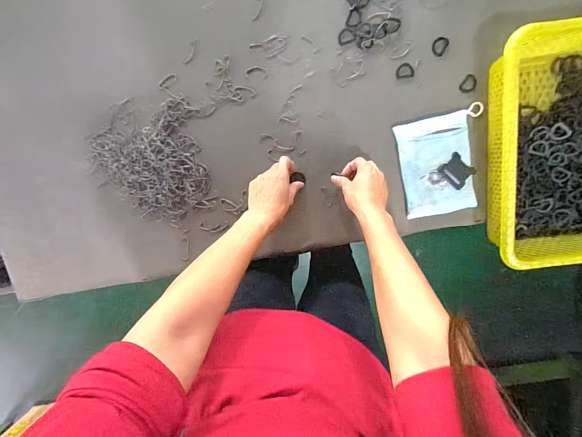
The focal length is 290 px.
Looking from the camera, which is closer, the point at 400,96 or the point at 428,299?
the point at 428,299

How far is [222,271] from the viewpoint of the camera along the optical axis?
33.3 cm

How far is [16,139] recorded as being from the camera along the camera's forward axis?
0.520m

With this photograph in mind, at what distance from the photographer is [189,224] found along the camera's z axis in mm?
547

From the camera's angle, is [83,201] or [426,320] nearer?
[426,320]

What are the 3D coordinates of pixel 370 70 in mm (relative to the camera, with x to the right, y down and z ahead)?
(134, -250, 496)

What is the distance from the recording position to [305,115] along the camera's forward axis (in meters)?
0.512

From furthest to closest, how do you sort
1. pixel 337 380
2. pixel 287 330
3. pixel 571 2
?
pixel 571 2 > pixel 287 330 > pixel 337 380

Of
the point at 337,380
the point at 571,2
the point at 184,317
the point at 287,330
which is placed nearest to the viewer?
the point at 184,317

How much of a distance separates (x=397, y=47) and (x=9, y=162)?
0.707 metres

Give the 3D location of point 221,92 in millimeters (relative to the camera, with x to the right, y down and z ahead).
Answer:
(-121, -218, 508)

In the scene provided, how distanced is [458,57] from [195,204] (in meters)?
0.520

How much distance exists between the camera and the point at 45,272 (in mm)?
592

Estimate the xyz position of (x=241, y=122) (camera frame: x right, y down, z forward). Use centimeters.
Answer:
(-8.7, -16.9, 51.7)

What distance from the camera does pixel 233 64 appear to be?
0.501 m

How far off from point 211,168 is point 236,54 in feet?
0.647

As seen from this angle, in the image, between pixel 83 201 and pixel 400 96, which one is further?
pixel 83 201

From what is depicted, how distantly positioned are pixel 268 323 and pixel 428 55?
49.8cm

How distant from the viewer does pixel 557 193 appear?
1.679 feet

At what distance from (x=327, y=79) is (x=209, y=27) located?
214mm

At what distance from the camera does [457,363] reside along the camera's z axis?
0.241 meters

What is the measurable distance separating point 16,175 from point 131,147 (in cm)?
22.1

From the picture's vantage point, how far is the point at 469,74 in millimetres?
497
